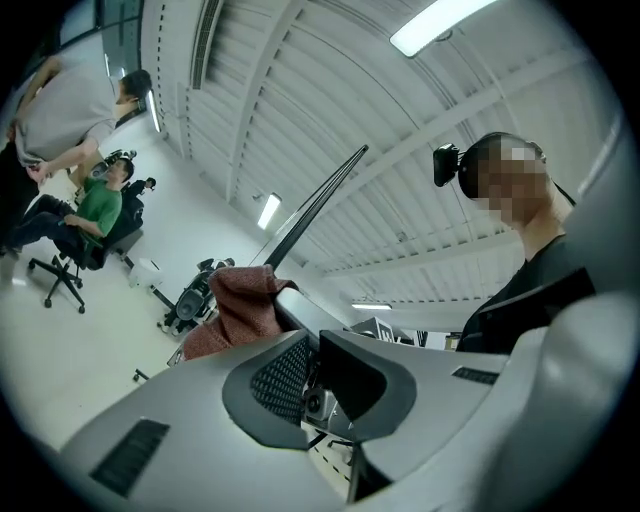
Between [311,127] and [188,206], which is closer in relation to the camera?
[311,127]

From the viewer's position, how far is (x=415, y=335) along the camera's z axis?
14.422ft

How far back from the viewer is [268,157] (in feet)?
6.40

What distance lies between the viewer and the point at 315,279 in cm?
412.1

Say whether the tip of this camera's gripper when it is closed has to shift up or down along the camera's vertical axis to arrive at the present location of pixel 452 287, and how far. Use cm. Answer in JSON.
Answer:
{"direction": "down", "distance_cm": 55.9}

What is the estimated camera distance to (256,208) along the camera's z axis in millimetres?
3214

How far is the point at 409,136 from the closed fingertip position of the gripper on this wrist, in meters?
1.63

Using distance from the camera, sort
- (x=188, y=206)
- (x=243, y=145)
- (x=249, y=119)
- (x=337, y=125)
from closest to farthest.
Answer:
(x=337, y=125)
(x=249, y=119)
(x=243, y=145)
(x=188, y=206)

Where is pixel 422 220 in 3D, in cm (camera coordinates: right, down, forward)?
(129.7, -40.1, 160.1)

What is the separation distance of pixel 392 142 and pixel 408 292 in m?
2.90

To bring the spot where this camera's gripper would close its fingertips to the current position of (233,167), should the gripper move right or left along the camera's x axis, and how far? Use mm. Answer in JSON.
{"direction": "left", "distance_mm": 1469}

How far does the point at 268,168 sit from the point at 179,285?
2845mm

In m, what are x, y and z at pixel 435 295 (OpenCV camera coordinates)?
(2.400, 0.854, 2.519)

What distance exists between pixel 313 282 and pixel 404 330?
10.428ft

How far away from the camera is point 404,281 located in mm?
2691

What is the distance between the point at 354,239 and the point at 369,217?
1.917ft

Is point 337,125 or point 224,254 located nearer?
point 337,125

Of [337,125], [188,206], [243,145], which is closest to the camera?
[337,125]

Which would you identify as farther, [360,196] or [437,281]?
[437,281]

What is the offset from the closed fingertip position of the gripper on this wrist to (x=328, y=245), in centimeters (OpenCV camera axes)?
(23.6, -20.9, 289.9)

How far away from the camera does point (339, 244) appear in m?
2.82

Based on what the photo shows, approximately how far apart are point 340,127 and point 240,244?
3.02 meters

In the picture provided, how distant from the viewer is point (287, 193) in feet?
7.85

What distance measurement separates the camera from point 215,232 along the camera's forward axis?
9.818ft

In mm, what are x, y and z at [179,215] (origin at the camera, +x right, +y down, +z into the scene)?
(-3004, -830, 2590)

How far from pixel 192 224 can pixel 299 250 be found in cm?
258.7

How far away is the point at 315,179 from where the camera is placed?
1915 mm
